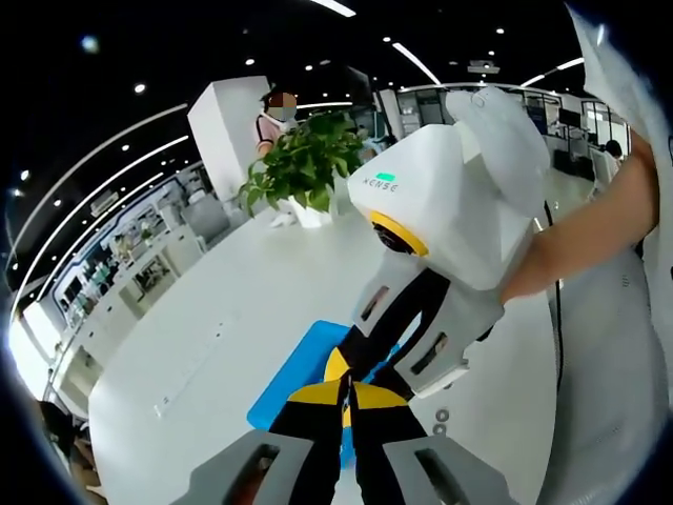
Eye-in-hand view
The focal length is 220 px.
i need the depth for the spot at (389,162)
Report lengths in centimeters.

Approximately 8 cm.

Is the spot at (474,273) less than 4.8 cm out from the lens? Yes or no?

No

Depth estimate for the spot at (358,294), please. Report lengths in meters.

About 0.40 m.

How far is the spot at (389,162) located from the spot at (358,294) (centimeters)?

Approximately 34 cm.

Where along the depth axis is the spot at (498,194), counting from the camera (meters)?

It's about 0.06 m away.

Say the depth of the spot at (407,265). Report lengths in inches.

Roughly 5 in.

